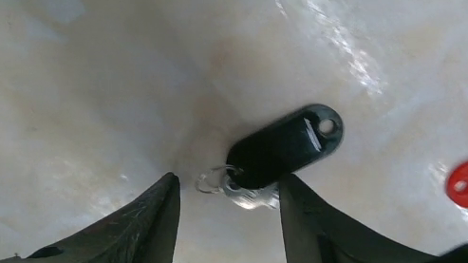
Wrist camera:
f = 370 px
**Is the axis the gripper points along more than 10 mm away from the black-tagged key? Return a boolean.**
true

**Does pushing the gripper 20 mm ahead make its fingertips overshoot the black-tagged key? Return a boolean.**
true

